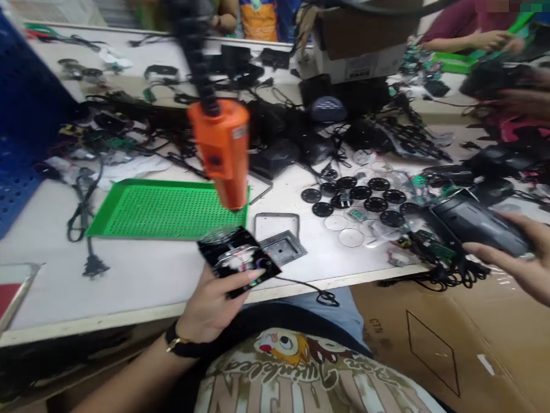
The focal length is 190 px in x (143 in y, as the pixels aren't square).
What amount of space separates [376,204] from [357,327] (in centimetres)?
37.1

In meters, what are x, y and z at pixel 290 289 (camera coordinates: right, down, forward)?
(0.027, 0.180, 0.316)

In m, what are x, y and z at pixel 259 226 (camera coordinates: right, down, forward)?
(-0.029, 0.053, 0.381)

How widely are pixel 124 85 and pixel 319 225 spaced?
2.479ft

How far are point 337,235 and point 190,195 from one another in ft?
1.036

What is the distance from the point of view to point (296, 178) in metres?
0.456

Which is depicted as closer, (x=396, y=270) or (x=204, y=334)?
(x=204, y=334)

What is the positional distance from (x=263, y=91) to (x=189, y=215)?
0.575 m

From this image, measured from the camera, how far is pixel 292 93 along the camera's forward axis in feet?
2.189

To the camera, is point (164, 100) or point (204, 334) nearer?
point (204, 334)

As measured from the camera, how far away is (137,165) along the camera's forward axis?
0.433 meters

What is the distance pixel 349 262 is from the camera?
0.351 metres

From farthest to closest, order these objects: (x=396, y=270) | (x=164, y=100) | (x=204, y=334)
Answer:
(x=164, y=100)
(x=396, y=270)
(x=204, y=334)

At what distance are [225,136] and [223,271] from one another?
21.6 centimetres

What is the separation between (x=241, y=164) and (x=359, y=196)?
1.074 feet

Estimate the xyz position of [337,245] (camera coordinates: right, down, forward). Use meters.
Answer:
(0.118, 0.098, 0.358)

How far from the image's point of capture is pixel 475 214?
22.6cm

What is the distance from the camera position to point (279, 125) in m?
0.463

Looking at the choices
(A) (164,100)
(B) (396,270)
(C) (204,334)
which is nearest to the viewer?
(C) (204,334)

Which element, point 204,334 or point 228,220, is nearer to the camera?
point 204,334

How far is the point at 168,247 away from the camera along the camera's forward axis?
1.136 ft

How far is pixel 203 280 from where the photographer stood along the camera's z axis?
0.254 m

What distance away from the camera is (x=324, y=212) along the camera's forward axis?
1.343ft
